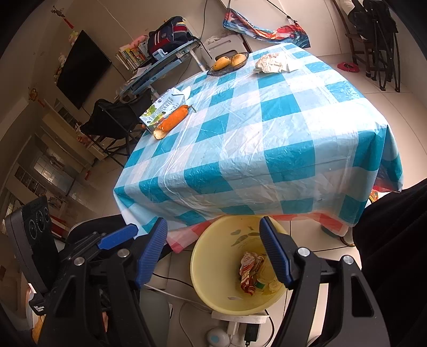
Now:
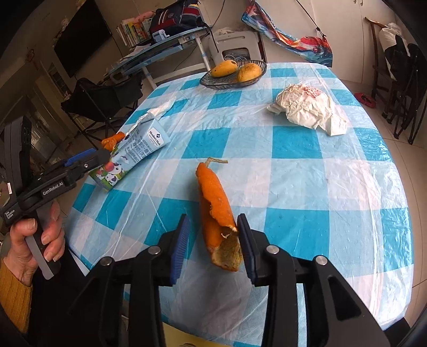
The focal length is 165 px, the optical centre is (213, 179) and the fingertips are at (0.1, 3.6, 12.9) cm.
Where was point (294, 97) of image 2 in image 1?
[264, 60]
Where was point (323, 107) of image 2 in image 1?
[282, 59]
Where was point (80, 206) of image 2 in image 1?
[133, 163]
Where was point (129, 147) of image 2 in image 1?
[169, 108]
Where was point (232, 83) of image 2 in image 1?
[228, 69]
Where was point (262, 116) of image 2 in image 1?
[250, 77]
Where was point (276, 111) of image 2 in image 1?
[257, 72]
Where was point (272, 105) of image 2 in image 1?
[254, 70]
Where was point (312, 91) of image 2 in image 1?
[273, 54]
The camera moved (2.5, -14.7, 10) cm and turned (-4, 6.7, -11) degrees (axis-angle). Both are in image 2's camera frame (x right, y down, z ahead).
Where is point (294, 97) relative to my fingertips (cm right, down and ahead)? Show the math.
In image 1: (264, 60)
Lens distortion: too large to triangulate
Depth ≈ 16.5 cm
Right of the camera ≈ 9.9 cm
Down from the camera ≈ -10.0 cm
From the fingertips = (right, down, depth) - fingertips = (9.9, -10.0, 16.5) - (0.1, 3.6, 12.9) = (9.8, -13.6, 3.6) cm
Would the fingertips close on that exact spot? no
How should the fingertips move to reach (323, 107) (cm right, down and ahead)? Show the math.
In image 1: (282, 59)
Lens distortion: too large to triangulate
Depth ≈ 15.2 cm
Right of the camera ≈ 13.4 cm
Down from the camera ≈ -8.8 cm
From the fingertips = (right, down, depth) - fingertips = (13.4, -8.8, 15.2) - (0.1, 3.6, 12.9) = (13.3, -12.4, 2.3) cm
Would the fingertips close on that exact spot? no
